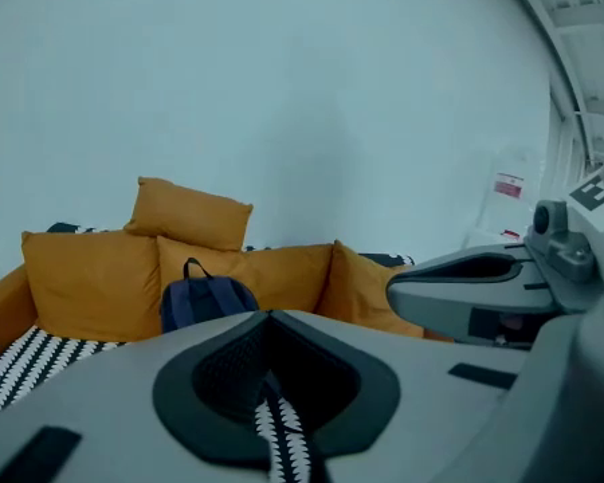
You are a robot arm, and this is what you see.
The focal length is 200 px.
[request] Hey, which is nearer the camera, the spot at pixel x=397, y=63 or the spot at pixel x=165, y=246?
[reply] the spot at pixel x=165, y=246
[request] What's the camera depth reading for the back cushions near x=93, y=279?
[reply] about 38.6 centimetres
[request] Between the back cushions near x=93, y=279 and the spot at pixel x=160, y=275, how far is it?
[reply] about 21.3 centimetres
[request] Could you estimate how far the spot at pixel x=99, y=337 is from the camera?
[reply] about 40.9 centimetres
[request] Range to the spot at pixel x=301, y=168?
[reply] about 64.0 centimetres
[request] Work out how far the spot at pixel x=146, y=113 is from the camera's viewpoint.
[reply] about 41.9 centimetres
[request] Report the depth value at the spot at pixel x=175, y=215.
[reply] about 47.1 centimetres
